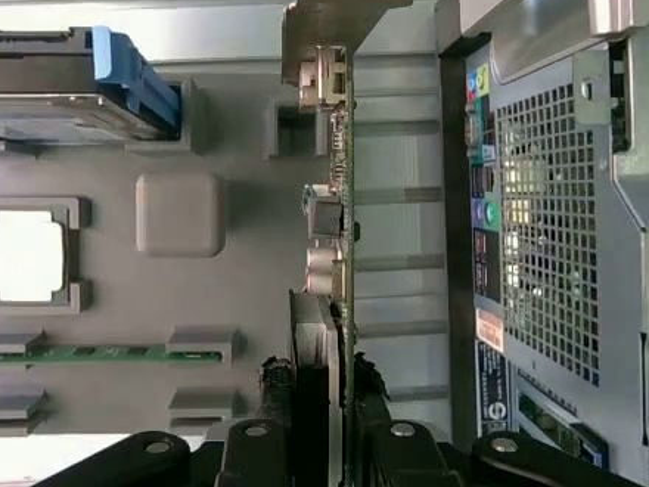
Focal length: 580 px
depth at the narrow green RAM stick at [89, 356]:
31 cm.
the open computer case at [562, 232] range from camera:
23 cm.
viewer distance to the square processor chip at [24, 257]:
31 cm.
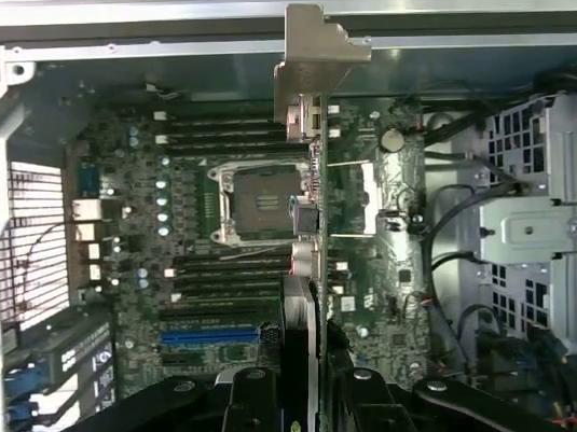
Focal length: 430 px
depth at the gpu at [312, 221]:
15 cm.
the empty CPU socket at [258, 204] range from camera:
38 cm.
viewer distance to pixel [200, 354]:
38 cm.
